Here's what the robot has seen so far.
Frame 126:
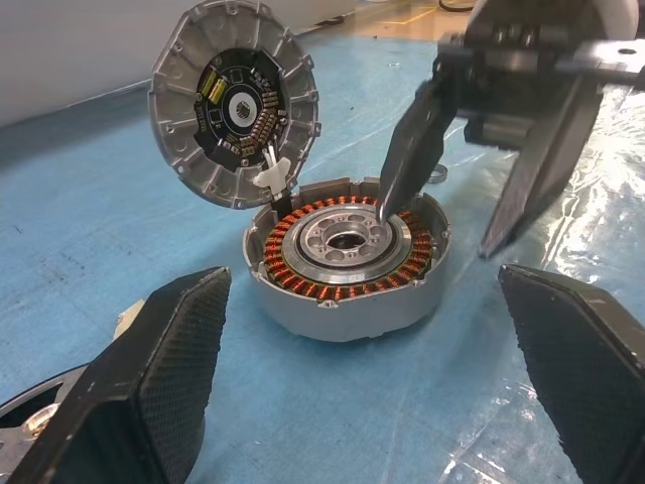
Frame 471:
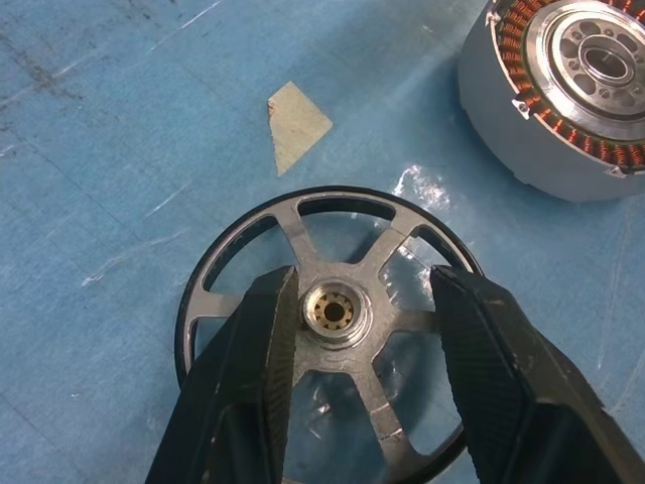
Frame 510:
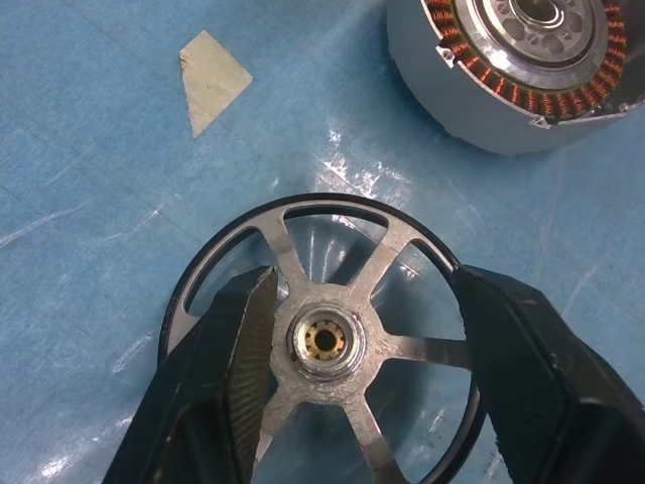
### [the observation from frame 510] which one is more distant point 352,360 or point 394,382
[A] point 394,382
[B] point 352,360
A

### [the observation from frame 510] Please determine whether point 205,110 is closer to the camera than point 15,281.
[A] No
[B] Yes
A

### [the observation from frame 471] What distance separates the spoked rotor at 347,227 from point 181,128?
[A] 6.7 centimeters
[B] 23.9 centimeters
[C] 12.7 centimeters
A

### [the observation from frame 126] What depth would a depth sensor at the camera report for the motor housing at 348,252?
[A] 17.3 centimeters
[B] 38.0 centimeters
A

